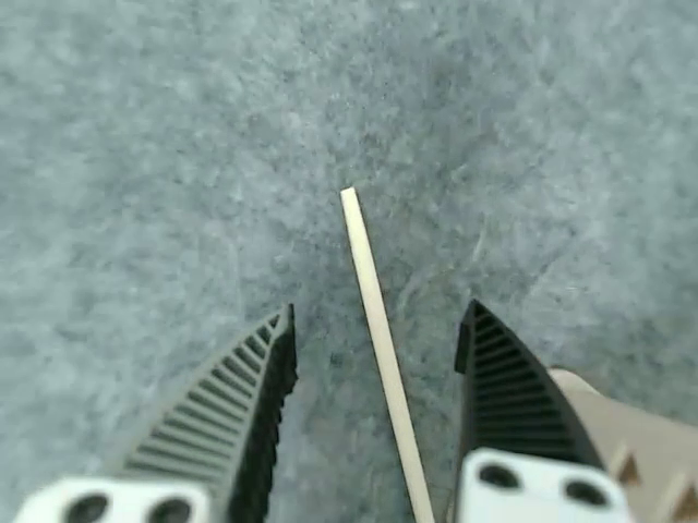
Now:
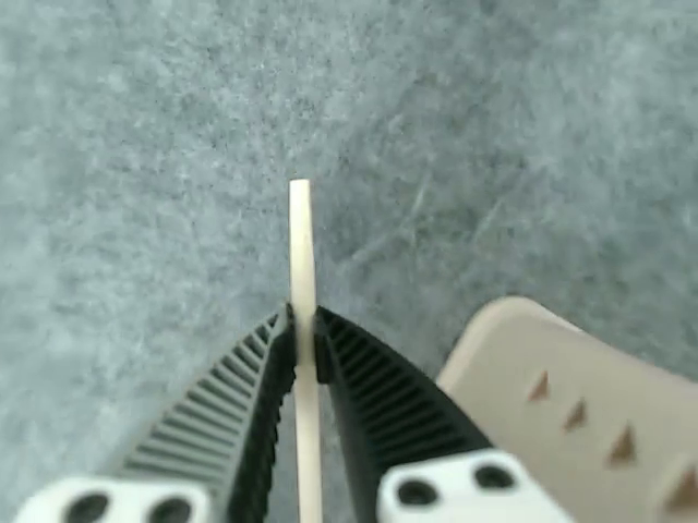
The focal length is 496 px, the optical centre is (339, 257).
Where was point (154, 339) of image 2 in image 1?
[170, 381]
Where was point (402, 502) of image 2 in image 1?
on the gripper
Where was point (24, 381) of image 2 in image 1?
[3, 420]
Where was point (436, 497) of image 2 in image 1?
on the gripper
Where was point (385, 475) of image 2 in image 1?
on the gripper
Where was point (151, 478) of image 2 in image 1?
on the gripper
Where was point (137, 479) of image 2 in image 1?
on the gripper
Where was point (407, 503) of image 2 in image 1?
on the gripper
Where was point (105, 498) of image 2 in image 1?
on the gripper
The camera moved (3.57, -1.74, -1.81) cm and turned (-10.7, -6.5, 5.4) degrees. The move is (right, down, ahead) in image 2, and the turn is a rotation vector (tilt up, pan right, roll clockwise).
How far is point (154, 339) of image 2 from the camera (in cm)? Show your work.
Same point in image 1: (170, 381)
Lens distortion: small
With the camera's turn undone = (170, 381) rotated by (10.7, 6.5, -5.4) degrees = (242, 295)
Shift in x = 242 - 154 = 88 px
Pixels from centre = 242 - 339 = -97 px
Depth = (focal length × move right - pixels from centre × move ahead) / shift = (496 × 3.57 - (-97) × (-1.81)) / 88 = (1770.72 - 175.57) / 88 = 1595.15 / 88 = 18.1 cm
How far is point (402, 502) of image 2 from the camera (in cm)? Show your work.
Same point in image 1: it moves with the camera, so can't triangulate
Depth by eye ≈ 7.0 cm
